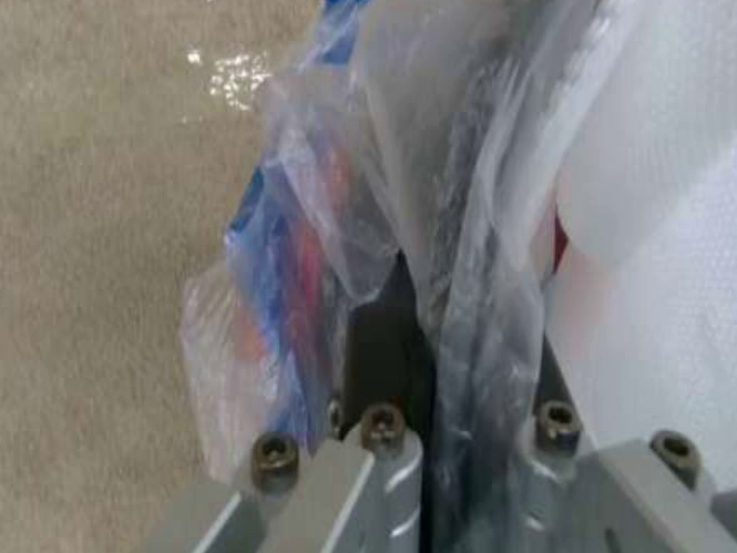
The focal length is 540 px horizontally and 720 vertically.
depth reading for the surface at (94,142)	0.404 metres.
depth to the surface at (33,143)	0.389 metres.
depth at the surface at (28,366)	0.381 metres.
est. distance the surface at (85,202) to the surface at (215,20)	0.145 metres.
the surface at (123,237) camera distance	0.408 metres.
